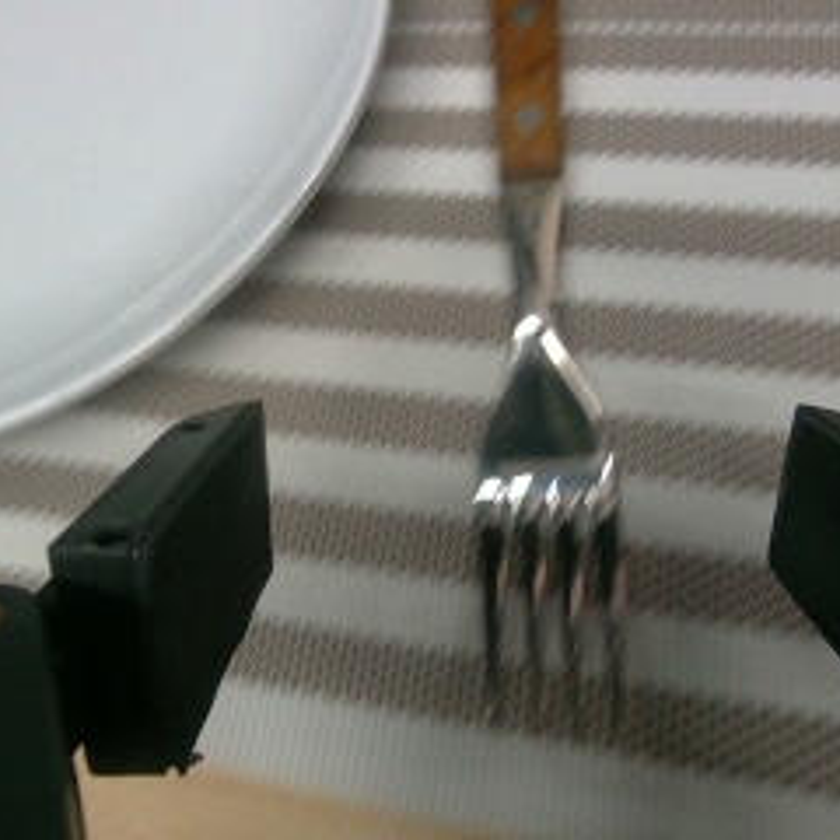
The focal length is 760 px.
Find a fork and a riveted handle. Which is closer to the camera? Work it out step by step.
Fork: pixel (547, 463), depth ≈ 13.4 cm
Riveted handle: pixel (533, 43), depth ≈ 16.0 cm
Depths: 13.4 < 16.0
Closer to the camera: fork
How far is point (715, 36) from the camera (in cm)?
16.3
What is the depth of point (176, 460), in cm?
8.1
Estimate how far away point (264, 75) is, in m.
0.172
